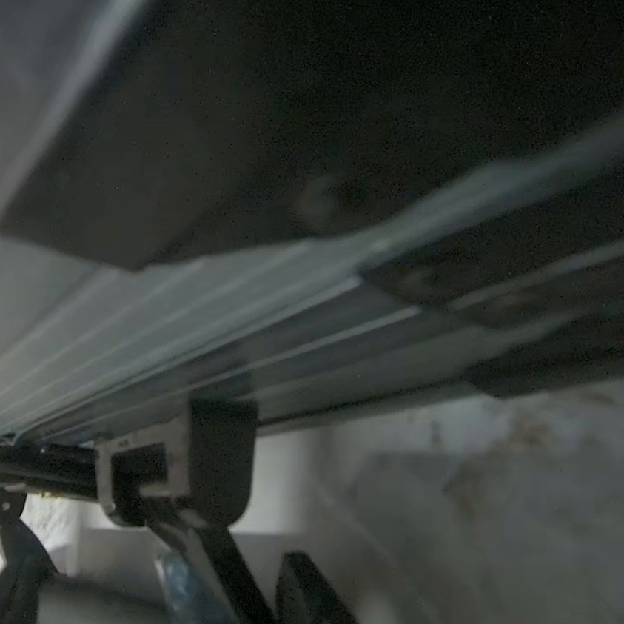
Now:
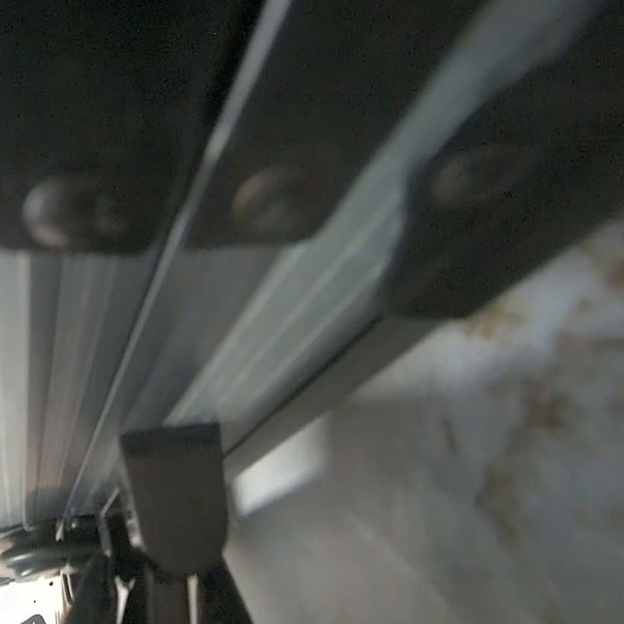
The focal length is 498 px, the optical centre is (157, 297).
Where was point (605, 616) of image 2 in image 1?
[531, 578]
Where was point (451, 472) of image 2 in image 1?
[428, 463]
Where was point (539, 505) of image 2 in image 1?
[501, 497]
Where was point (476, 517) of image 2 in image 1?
[441, 499]
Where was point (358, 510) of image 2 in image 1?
[325, 478]
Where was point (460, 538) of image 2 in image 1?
[422, 512]
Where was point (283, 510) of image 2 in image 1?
hidden
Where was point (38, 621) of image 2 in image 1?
out of view
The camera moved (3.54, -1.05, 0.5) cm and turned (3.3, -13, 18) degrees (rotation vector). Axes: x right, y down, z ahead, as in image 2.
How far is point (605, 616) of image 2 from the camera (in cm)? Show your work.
Same point in image 1: (531, 578)
Lens distortion: small, but non-square pixels can throw off triangulation
Depth ≈ 5.5 cm
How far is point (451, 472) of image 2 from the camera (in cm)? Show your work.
Same point in image 1: (428, 463)
Lens distortion: small, but non-square pixels can throw off triangulation
Depth ≈ 7.4 cm
